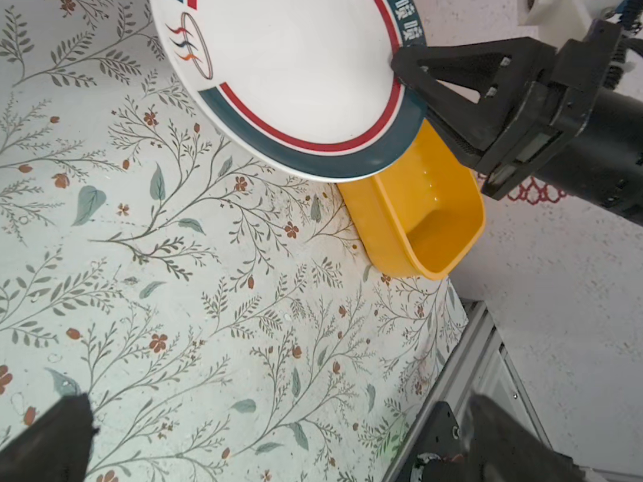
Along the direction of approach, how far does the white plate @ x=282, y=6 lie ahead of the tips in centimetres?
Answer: 20.0 cm
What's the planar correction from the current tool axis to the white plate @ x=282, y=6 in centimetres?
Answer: right: 0.8 cm / up: 7.4 cm
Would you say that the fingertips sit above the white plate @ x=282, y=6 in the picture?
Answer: no
